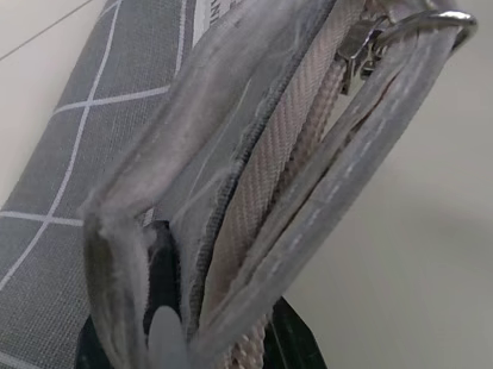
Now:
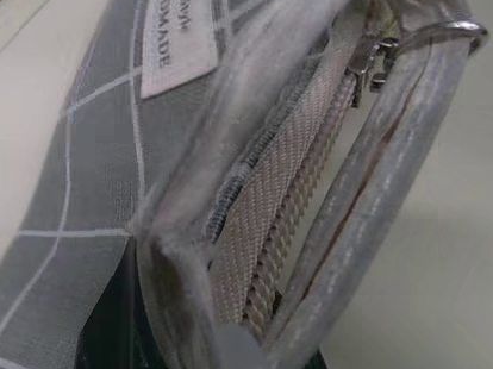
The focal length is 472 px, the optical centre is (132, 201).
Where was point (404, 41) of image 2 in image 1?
moved
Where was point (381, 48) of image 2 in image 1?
moved
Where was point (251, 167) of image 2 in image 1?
moved
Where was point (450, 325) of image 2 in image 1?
out of view
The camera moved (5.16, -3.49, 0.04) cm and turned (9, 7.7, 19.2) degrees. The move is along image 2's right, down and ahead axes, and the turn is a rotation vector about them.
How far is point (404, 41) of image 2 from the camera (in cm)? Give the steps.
Match in image 1: it moved, so can't triangulate
Depth ≈ 7.2 cm
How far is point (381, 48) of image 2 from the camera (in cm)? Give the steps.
Match in image 1: it moved, so can't triangulate
Depth ≈ 7.2 cm
